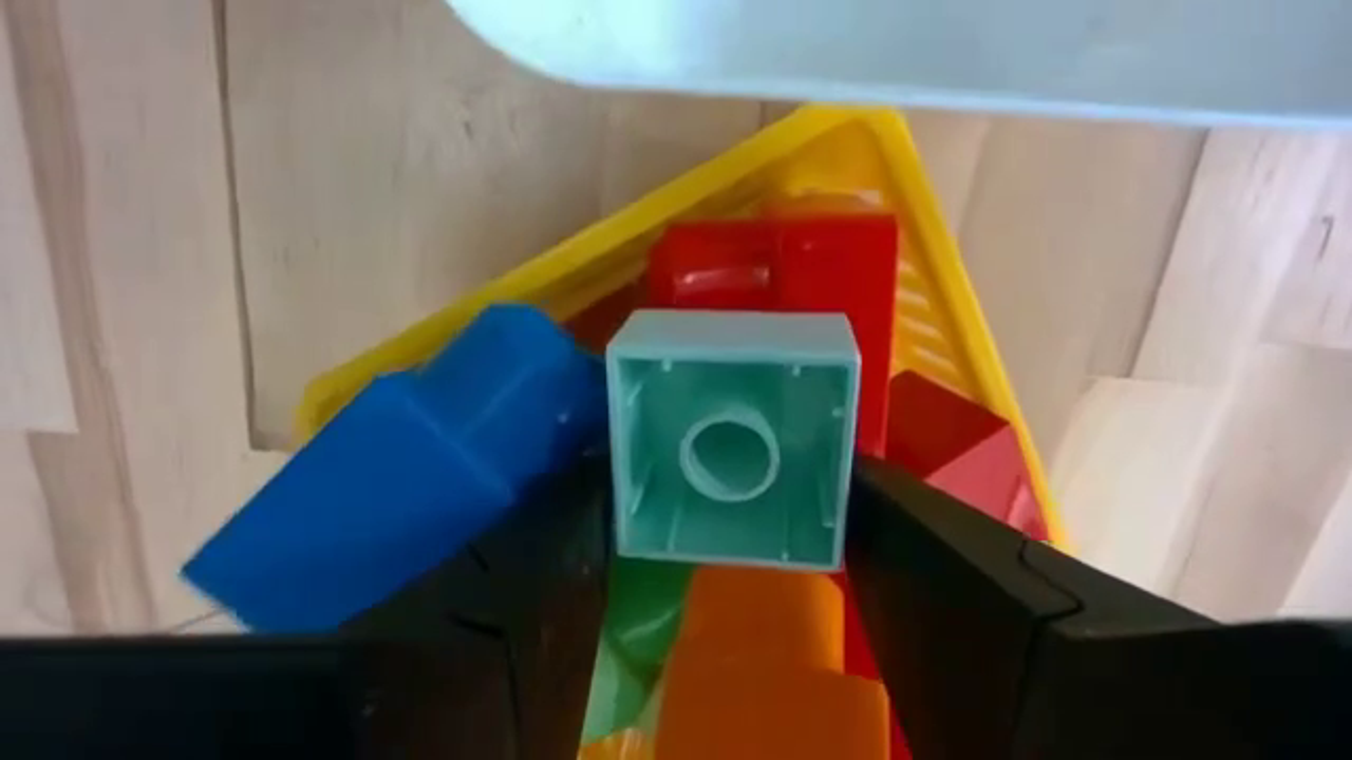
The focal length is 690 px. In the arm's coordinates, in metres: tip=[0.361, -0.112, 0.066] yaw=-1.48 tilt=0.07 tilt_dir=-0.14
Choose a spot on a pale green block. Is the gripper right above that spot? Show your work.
Pale green block: at (734, 442)
Where the gripper would land: (737, 492)
Offset right in the picture ≈ -0.002 m
Offset up in the picture ≈ 0.014 m
Picture right, in the arm's axes = (cos(yaw), sin(yaw)) = (cos(-1.48), sin(-1.48)) = (0.091, -0.996)
Picture up, in the arm's axes = (-sin(yaw), cos(yaw)) = (0.996, 0.091)
Move = offset right * picture right + offset up * picture up = -0.002 * (0.091, -0.996) + 0.014 * (0.996, 0.091) = (0.014, 0.003) m
Target = tip + move = (0.361, -0.112) + (0.014, 0.003) = (0.375, -0.109) m
Distance to move = sqrt(0.014^2 + 0.003^2) = 0.014 m
Lined up (within 0.02 m)? 0.014 < 0.02, so yes
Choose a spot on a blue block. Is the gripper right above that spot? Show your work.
Blue block: at (391, 497)
Where the gripper would land: (737, 492)
Offset right in the picture ≈ -0.046 m
Offset up in the picture ≈ 0.009 m
Picture right, in the arm's axes = (cos(yaw), sin(yaw)) = (cos(-1.48), sin(-1.48)) = (0.091, -0.996)
Picture up, in the arm's axes = (-sin(yaw), cos(yaw)) = (0.996, 0.091)
Move = offset right * picture right + offset up * picture up = -0.046 * (0.091, -0.996) + 0.009 * (0.996, 0.091) = (0.005, 0.047) m
Target = tip + move = (0.361, -0.112) + (0.005, 0.047) = (0.366, -0.065) m
Distance to move = sqrt(0.005^2 + 0.047^2) = 0.047 m
Lined up (within 0.02 m)? 0.047 >= 0.02, so no
